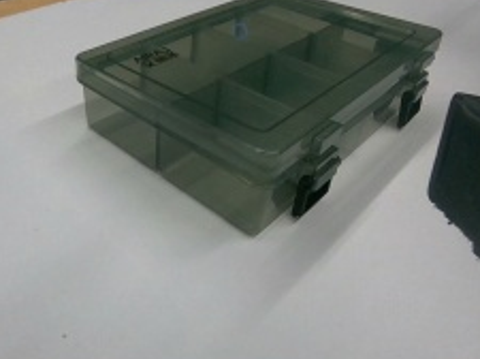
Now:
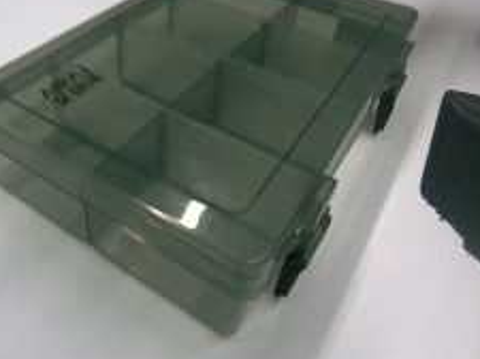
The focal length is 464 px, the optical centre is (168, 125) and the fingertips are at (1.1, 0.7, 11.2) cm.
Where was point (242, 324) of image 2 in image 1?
[265, 229]
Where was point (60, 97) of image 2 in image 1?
[147, 62]
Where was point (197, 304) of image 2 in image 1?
[233, 213]
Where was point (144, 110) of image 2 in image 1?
[207, 76]
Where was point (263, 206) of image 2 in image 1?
[281, 129]
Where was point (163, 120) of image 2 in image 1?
[220, 83]
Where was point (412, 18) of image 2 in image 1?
[435, 36]
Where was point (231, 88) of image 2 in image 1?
[277, 73]
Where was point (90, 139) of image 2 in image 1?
[166, 85]
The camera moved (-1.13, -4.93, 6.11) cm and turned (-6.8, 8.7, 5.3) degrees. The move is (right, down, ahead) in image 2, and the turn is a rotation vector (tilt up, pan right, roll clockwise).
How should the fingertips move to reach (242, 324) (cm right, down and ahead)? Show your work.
In image 1: (265, 229)
Lens distortion: small
With the camera's turn undone = (265, 229) rotated by (6.8, -8.7, -5.3) degrees = (198, 165)
Disparity in y = 165 - 324 = -159 px
Pixels from centre = 165 - 125 = 40 px
Depth = (focal length * move down - pixels from centre * move ahead) / disparity = (464 * (-4.93) - 40 * 6.11) / (-159) = (-2287.52 - 244.4) / (-159) = -2531.92 / (-159) = 15.9 cm
Right of the camera = (x - centre x) * depth / focal length = (242 - 168) * 15.9 / 464 = 2.5 cm
Down from the camera = (y - centre y) * depth / focal length = (324 - 125) * 15.9 / 464 = 6.8 cm
Offset = (right, down, depth) - fingertips = (2.5, 6.8, 15.9) - (1.1, 0.7, 11.2) = (1.4, 6.1, 4.7) cm
Is that point where the fingertips would close? no
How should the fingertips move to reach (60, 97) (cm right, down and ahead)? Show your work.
In image 1: (147, 62)
Lens distortion: small
With the camera's turn undone = (147, 62) rotated by (6.8, -8.7, -5.3) degrees = (65, 9)
Disparity in y = 9 - 97 = -88 px
Pixels from centre = 9 - 125 = -116 px
Depth = (focal length * move down - pixels from centre * move ahead) / disparity = (464 * (-4.93) - (-116) * 6.11) / (-88) = (-2287.52 - (-708.76)) / (-88) = -1578.76 / (-88) = 17.9 cm
Right of the camera = (x - centre x) * depth / focal length = (60 - 168) * 17.9 / 464 = -4.2 cm
Down from the camera = (y - centre y) * depth / focal length = (97 - 125) * 17.9 / 464 = -1.1 cm
Offset = (right, down, depth) - fingertips = (-4.2, -1.1, 17.9) - (1.1, 0.7, 11.2) = (-5.3, -1.8, 6.7) cm
Is that point where the fingertips would close? no
